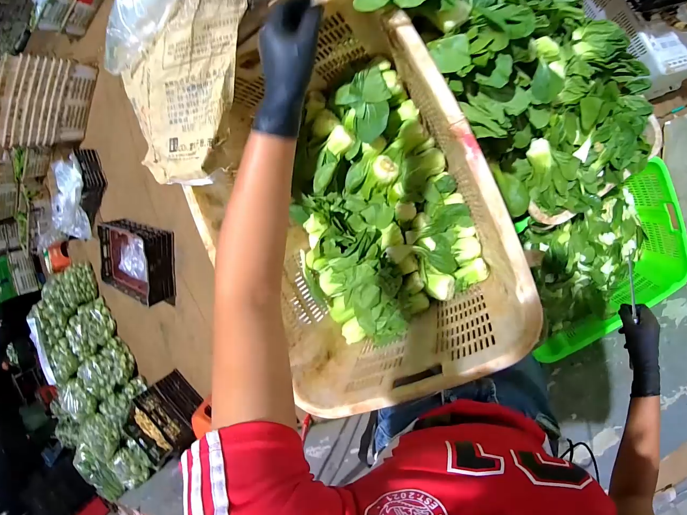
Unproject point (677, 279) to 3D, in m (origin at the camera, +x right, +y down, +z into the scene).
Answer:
(1.156, 0.093, 0.698)

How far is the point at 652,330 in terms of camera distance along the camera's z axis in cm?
31.8

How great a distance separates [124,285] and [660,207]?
9.328 feet

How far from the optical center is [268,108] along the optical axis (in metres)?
0.301

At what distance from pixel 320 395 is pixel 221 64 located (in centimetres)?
62.7

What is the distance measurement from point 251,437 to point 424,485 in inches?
5.12

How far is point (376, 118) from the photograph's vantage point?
0.653 meters

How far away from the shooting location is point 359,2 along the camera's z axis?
373 mm

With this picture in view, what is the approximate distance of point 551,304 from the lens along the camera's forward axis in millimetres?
940

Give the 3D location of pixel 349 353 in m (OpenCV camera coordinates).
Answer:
(0.010, 0.226, 0.754)

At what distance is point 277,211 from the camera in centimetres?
32.1

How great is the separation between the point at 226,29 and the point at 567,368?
1.298 meters

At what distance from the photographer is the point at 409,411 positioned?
46.5 cm

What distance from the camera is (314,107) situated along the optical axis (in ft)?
2.358

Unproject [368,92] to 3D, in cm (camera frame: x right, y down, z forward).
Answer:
(4.4, -35.9, 65.1)

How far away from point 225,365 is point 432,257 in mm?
573

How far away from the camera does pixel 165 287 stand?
1.747 metres
